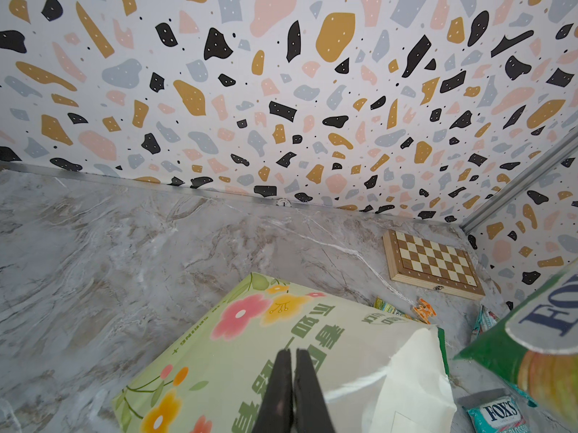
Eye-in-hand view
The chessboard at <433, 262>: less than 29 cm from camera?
No
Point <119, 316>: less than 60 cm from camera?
Yes
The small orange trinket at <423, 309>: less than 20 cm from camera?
No
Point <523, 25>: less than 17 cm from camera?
No
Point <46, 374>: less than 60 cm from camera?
Yes
